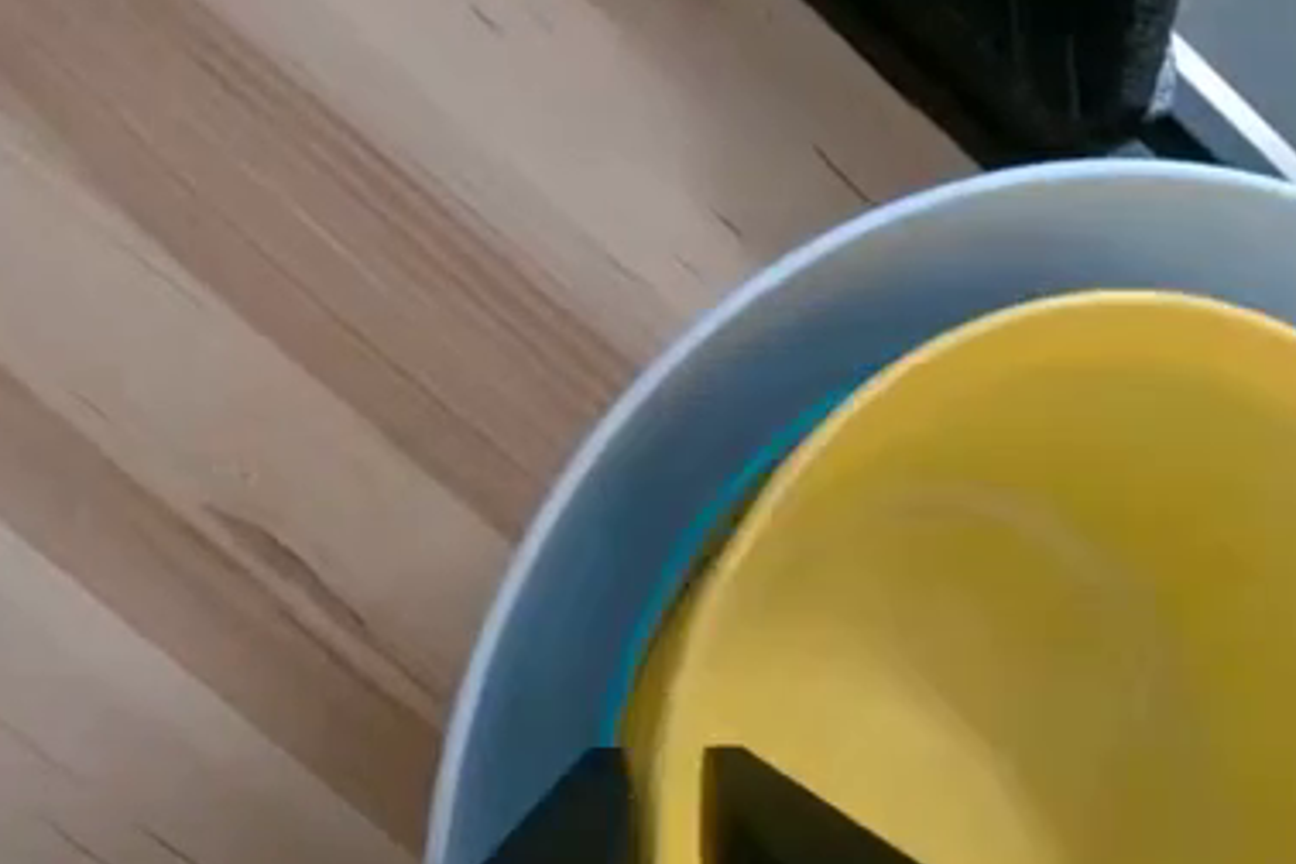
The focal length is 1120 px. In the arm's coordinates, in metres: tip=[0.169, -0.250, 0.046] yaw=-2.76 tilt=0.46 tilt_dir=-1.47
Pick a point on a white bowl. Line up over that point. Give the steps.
White bowl: pixel (588, 598)
Going straight down, the gripper lands at: (587, 755)
Error right in the image ≈ -0.007 m
Error up in the image ≈ 0.020 m
Image right, in the arm's axes = (cos(yaw), sin(yaw)) = (cos(-2.76), sin(-2.76)) = (-0.928, -0.372)
Image up, in the arm's axes = (-sin(yaw), cos(yaw)) = (0.372, -0.928)
Move = error right · image right + error up · image up = -0.007 · (-0.928, -0.372) + 0.020 · (0.372, -0.928) = (0.014, -0.016) m
Goal = tip + move = (0.169, -0.250) + (0.014, -0.016) = (0.183, -0.266) m
Distance to move = √(0.014² + (-0.016)²) = 0.021 m
Lined up before the move (within 0.02 m)? 0.021 ≥ 0.02, so no
